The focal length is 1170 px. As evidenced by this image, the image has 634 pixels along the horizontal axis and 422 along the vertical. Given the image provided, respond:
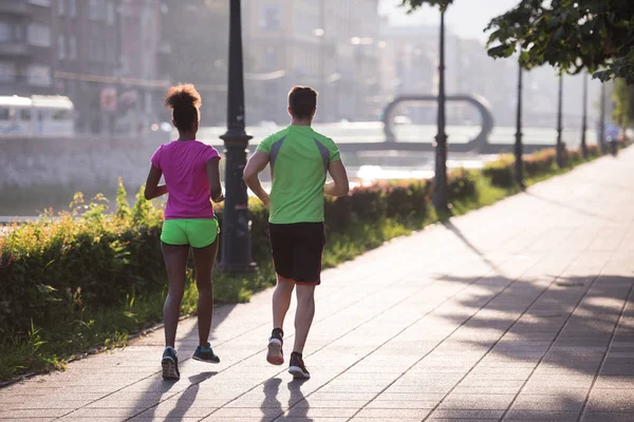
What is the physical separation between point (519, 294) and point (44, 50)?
60616 millimetres

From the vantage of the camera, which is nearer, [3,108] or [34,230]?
[34,230]

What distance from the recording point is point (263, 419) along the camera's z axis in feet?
17.9

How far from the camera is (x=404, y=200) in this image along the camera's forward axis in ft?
64.0

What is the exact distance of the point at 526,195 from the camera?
91.7 ft

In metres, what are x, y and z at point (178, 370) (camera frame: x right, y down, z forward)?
(-0.78, 0.89, 6.52)

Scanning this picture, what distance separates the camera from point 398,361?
277 inches

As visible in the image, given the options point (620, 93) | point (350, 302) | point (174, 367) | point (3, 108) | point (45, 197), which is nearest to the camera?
point (174, 367)

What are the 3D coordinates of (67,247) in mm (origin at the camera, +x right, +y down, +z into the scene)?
(-1738, 254, 8125)

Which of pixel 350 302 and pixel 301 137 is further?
pixel 350 302

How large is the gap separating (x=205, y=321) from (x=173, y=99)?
1297 mm

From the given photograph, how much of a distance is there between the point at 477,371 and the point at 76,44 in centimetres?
7025

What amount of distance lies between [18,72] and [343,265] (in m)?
55.6

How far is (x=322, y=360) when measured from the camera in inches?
280

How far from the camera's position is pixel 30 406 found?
585 centimetres

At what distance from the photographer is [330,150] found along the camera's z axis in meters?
6.39

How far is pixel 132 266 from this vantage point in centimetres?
945

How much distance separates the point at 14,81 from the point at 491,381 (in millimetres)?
60579

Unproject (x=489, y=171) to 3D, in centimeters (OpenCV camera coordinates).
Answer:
(446, -102, 3012)

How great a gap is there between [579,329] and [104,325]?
11.0ft

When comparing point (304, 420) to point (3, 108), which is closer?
point (304, 420)

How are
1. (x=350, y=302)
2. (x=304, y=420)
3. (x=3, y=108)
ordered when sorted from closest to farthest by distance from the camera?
1. (x=304, y=420)
2. (x=350, y=302)
3. (x=3, y=108)

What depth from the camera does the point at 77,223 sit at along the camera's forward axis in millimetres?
8938
